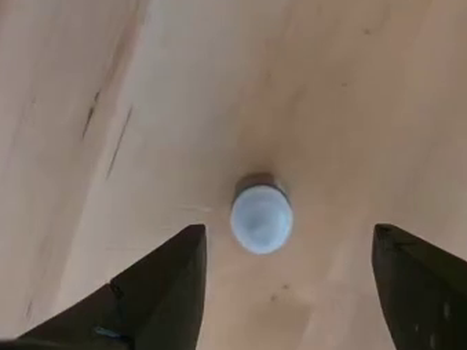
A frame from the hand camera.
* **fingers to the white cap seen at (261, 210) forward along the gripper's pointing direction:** 0.6 in
